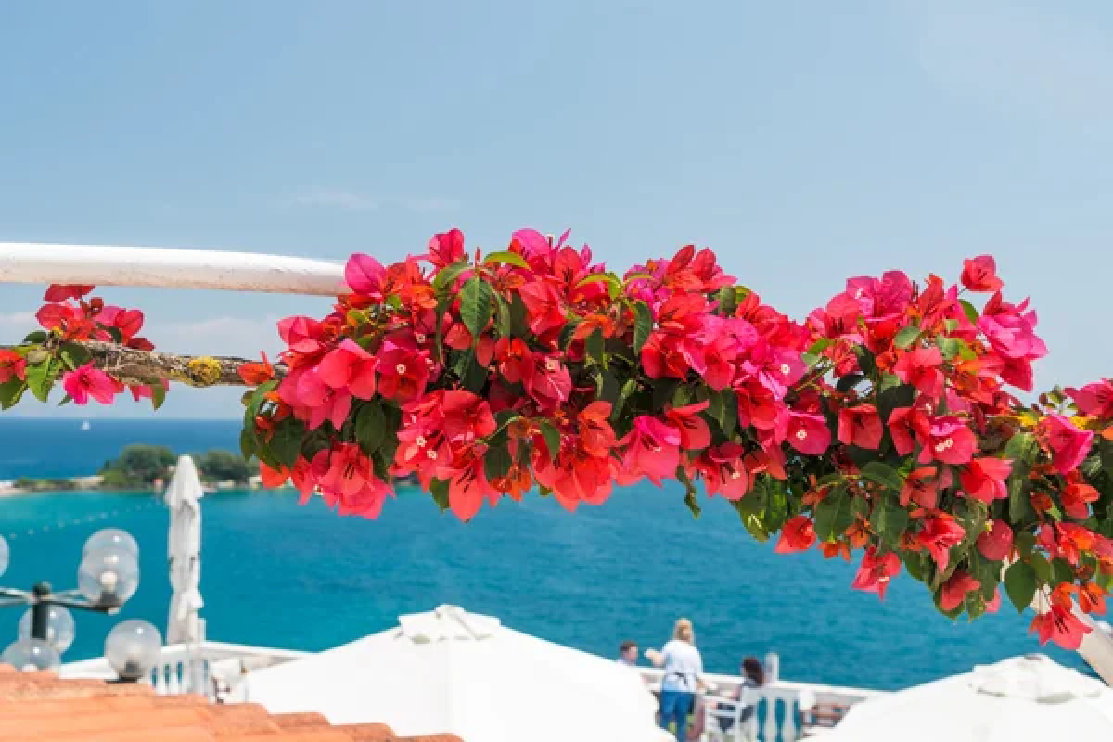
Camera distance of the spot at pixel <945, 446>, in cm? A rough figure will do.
109 centimetres.
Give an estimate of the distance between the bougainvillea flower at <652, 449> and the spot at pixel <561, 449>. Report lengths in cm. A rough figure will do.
6 centimetres.
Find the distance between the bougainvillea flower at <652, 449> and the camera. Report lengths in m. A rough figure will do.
1.08 metres.
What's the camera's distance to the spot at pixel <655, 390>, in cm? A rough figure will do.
109 centimetres.
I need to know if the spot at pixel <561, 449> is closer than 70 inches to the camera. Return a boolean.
True
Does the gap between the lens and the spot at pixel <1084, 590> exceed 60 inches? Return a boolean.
False
